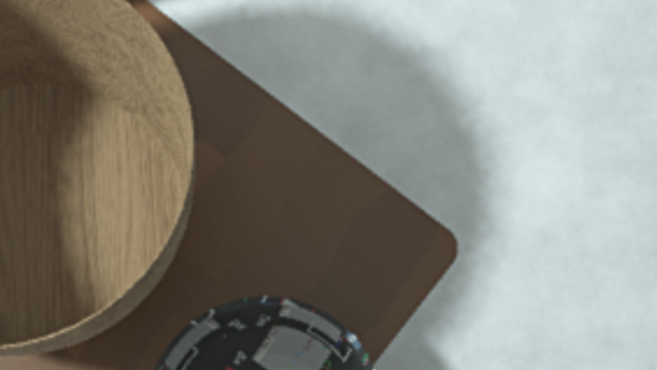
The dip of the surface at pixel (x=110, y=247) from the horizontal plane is 0 degrees.
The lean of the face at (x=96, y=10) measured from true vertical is 5 degrees.
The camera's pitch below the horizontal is 76 degrees.
